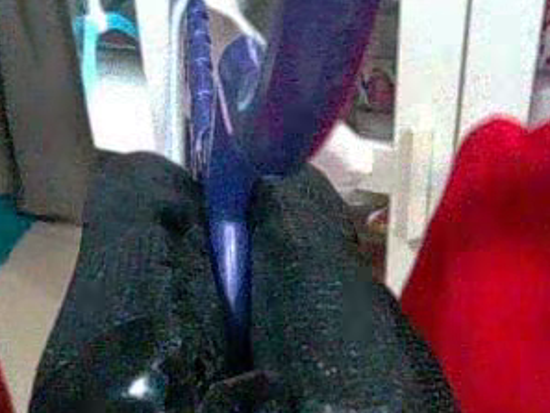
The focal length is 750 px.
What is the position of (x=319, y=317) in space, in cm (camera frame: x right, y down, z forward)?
(0.4, 0.9, 6.7)

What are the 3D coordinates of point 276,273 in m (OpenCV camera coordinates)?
(0.000, 0.006, 0.071)

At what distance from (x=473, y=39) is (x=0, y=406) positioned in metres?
0.564

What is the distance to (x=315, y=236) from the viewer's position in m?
0.075

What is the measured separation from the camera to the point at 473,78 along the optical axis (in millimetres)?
794

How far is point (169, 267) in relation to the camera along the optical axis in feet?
0.231

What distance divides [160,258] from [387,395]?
0.076ft

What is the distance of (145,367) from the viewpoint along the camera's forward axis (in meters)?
0.062

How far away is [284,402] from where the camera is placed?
6.4cm

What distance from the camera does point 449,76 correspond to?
0.800 metres

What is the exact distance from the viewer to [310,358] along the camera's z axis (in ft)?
0.211

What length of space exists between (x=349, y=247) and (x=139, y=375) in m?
0.025

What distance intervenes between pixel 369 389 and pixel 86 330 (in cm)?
2.4

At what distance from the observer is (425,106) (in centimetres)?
82.5

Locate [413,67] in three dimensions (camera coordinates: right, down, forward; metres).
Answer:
(0.143, -0.146, 0.803)

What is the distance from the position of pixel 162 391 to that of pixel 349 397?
1.5 cm

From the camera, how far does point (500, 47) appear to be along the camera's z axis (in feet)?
2.527
